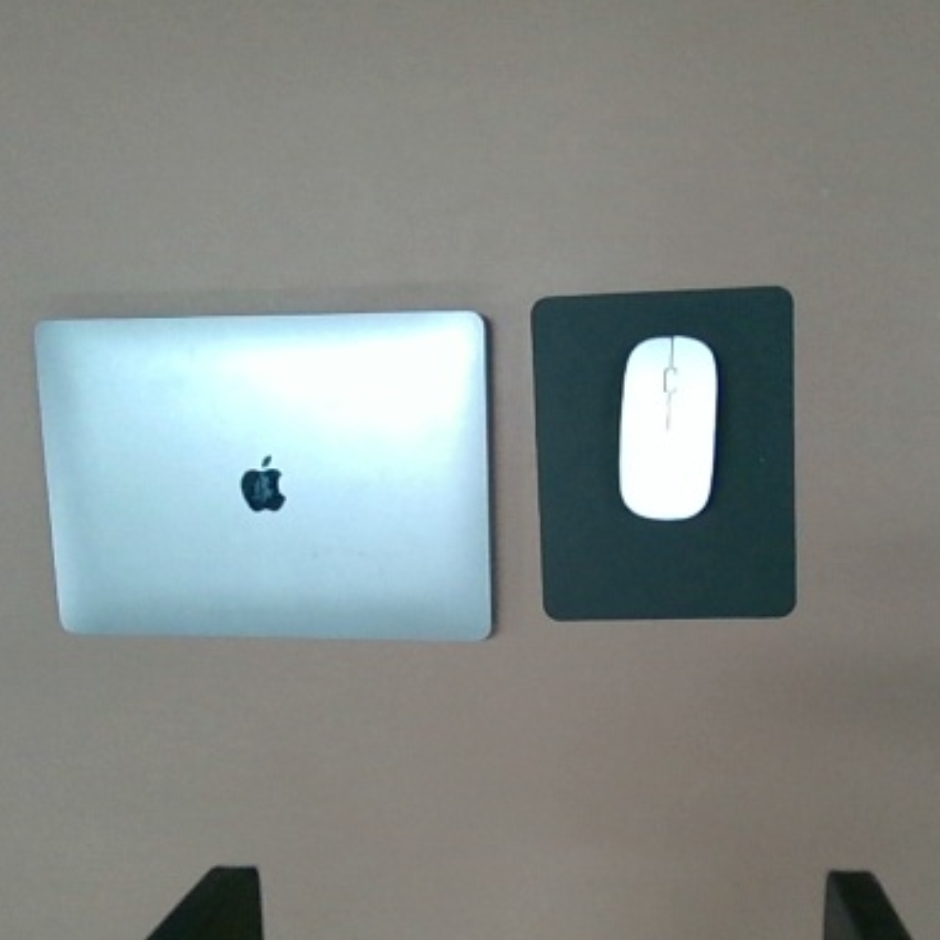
Is the laptop or the mouse bigger in real life? Format: JSON
=> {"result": "laptop"}
For a robot that picked up the mouse, which way would it carry it to reach the laptop, left or right in the frame? Format: JSON
=> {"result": "left"}
